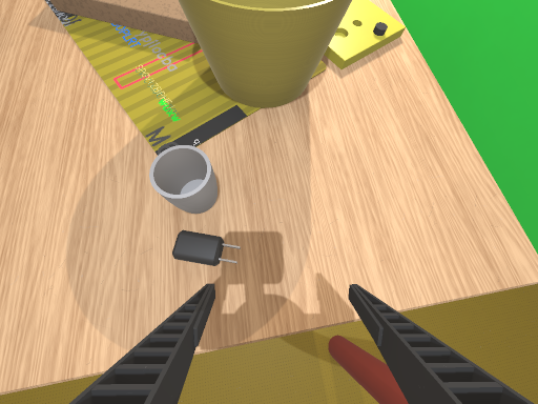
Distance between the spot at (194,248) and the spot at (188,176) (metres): 0.074 m
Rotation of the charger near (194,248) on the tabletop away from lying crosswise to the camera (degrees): 10 degrees
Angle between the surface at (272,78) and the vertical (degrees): 13 degrees
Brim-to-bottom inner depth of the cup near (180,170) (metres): 0.049 m
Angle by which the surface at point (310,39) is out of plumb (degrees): 12 degrees
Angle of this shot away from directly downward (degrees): 21 degrees
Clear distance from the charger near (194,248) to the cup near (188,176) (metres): 0.017 m
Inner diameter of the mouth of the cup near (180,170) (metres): 0.041 m
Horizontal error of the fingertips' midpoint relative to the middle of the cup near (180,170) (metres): 0.115 m
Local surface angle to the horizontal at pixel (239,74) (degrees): 77 degrees
